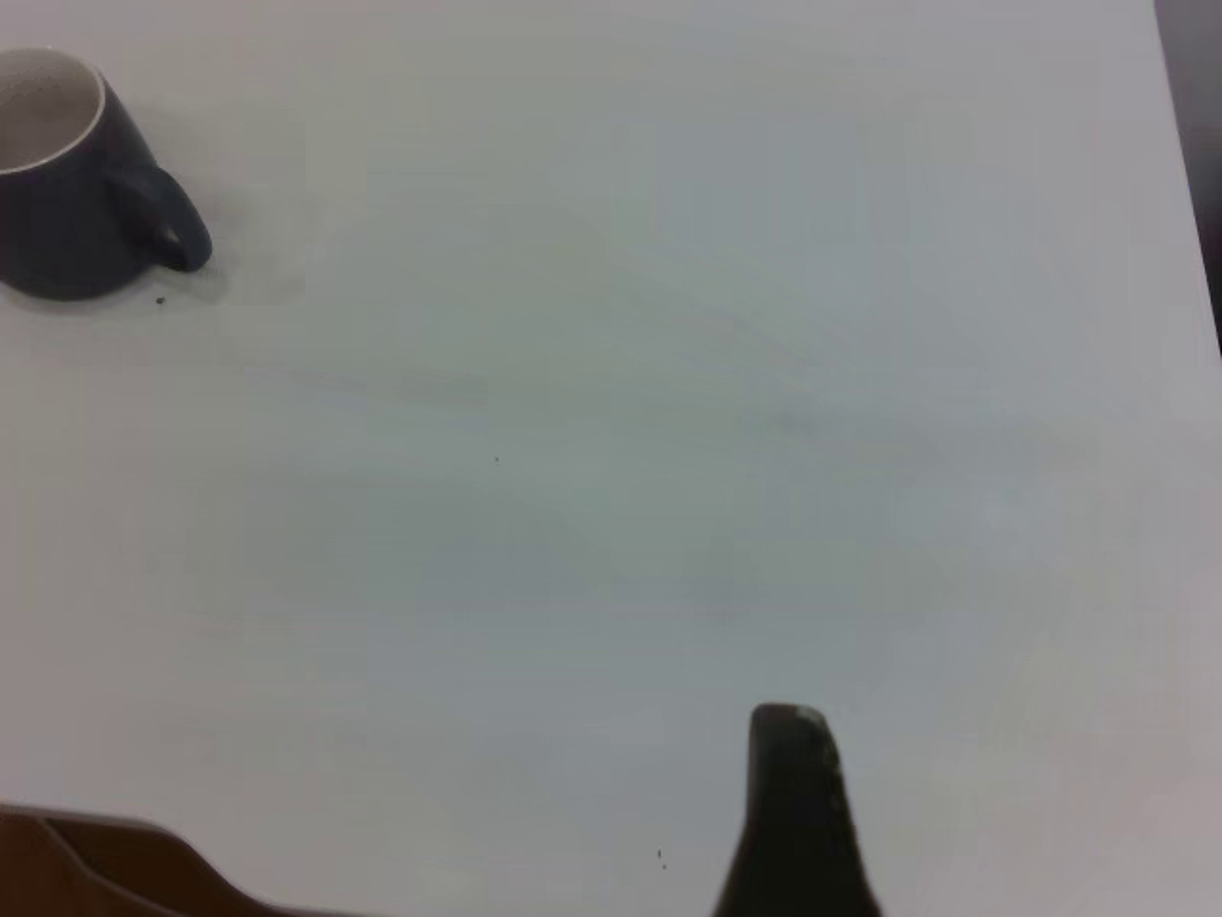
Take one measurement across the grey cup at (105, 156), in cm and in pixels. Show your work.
True span ≈ 10.1 cm
Edge pixels: (105, 81), (105, 295)
Span in pixels = 295 − 81 = 214 px
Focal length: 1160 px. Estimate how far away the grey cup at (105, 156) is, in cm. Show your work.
Distance = focal length × true span / span in pixels = 1160 × 10.1 / 214 = 54.7 cm
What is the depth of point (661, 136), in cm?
62.2
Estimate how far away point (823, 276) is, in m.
0.579
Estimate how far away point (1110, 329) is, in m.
0.565
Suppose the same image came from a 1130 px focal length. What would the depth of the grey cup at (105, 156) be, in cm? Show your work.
Distance = focal length × true span / span in pixels = 1130 × 10.1 / 214 = 53.3 cm
